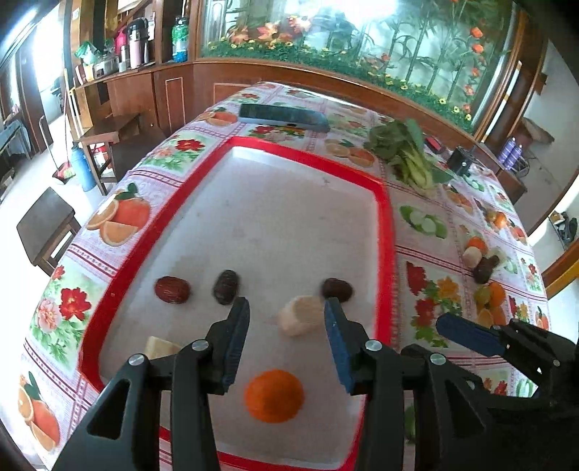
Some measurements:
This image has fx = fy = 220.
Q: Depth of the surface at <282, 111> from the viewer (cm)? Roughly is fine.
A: I'd estimate 37 centimetres.
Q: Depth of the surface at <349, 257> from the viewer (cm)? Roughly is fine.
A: I'd estimate 21 centimetres.
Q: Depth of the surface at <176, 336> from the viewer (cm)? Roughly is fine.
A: I'd estimate 14 centimetres.
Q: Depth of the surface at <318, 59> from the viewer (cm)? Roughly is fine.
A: I'd estimate 87 centimetres.
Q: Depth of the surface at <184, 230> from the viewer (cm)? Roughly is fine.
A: I'd estimate 20 centimetres.
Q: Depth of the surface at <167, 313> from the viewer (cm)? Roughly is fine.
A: I'd estimate 15 centimetres.
